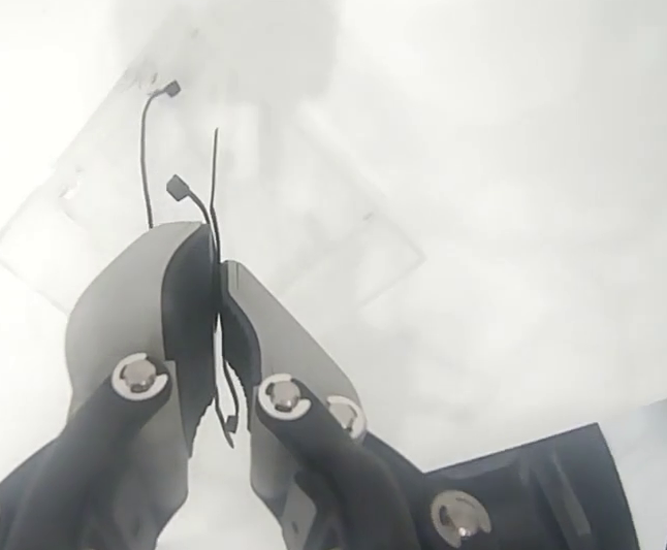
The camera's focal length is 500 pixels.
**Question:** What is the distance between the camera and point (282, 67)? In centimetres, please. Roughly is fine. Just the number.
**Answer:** 16

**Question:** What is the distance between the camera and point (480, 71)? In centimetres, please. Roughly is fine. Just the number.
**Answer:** 16

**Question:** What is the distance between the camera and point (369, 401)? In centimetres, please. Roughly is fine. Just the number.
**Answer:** 22

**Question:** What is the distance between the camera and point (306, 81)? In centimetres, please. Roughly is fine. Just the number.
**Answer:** 16

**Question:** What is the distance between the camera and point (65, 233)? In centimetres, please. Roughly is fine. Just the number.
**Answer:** 17

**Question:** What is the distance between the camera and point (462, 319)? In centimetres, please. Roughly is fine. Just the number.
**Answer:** 21

